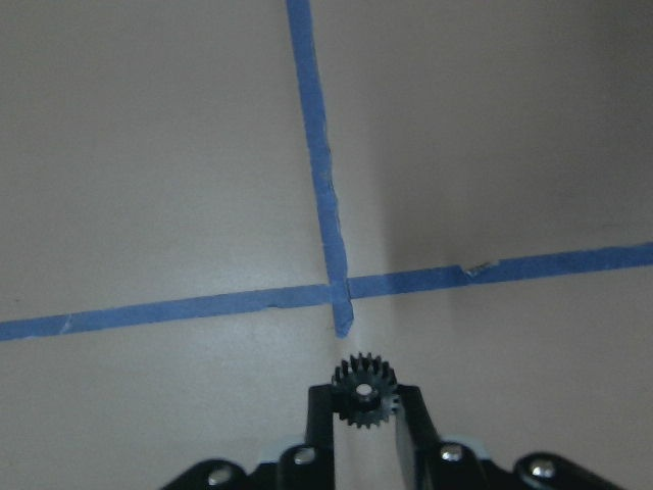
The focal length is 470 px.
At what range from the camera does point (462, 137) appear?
7.97 inches

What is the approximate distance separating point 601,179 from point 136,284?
8.47 inches

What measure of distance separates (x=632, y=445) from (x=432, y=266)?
123 millimetres

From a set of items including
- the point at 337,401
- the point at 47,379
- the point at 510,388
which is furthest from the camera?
the point at 47,379

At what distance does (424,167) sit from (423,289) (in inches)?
2.13

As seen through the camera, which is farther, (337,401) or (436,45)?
(436,45)

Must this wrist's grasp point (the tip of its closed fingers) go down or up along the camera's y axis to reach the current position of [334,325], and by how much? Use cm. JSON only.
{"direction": "up", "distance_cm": 2.1}

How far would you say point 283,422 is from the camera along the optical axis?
0.232 meters

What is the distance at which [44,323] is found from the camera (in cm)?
23.7

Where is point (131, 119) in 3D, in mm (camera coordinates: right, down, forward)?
(-90, -58, 217)

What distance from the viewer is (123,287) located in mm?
230

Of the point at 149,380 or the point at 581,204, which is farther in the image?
the point at 149,380

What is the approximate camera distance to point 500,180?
20.3 cm

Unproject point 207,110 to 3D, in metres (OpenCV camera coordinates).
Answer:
(-0.054, -0.061, 0.213)

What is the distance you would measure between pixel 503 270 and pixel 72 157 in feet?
0.671

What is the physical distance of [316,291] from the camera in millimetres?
220

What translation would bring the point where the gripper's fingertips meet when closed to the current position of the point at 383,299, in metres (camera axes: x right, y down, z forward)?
(0.013, -0.034, 0.057)

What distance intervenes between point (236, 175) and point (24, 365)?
5.85 inches

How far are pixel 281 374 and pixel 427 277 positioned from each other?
8.4 centimetres

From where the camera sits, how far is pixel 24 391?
242 mm

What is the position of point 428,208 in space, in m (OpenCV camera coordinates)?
(0.044, -0.017, 0.209)

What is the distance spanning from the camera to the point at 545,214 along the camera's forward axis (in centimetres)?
20.4

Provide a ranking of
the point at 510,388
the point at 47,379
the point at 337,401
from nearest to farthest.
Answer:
the point at 337,401
the point at 510,388
the point at 47,379

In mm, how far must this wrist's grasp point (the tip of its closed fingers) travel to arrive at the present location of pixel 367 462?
85

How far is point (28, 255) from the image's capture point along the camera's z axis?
0.761 ft

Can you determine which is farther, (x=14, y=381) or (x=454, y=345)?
(x=14, y=381)

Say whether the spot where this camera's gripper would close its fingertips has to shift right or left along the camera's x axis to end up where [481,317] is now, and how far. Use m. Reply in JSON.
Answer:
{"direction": "right", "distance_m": 0.057}
